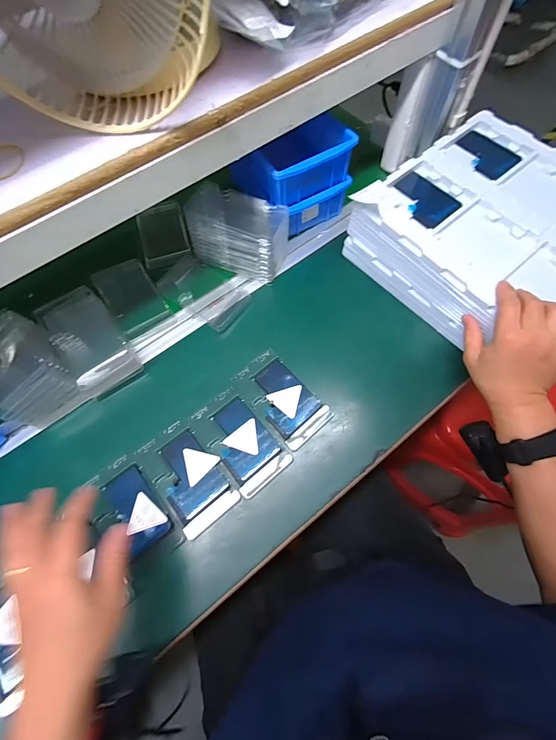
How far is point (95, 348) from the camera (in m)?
0.419
